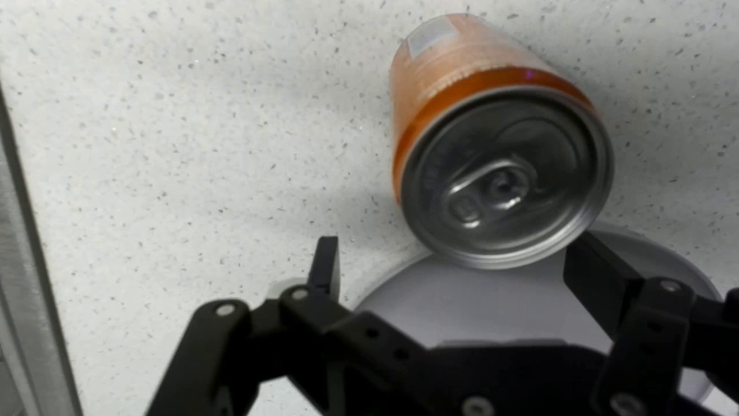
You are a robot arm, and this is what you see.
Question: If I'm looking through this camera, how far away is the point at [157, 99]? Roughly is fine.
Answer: I'd say 20 cm.

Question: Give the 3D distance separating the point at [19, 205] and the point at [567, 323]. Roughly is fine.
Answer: Just about 33 cm.

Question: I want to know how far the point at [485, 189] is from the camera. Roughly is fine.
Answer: It's about 11 cm away.

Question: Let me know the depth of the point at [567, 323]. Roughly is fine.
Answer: The point at [567, 323] sits about 27 cm away.

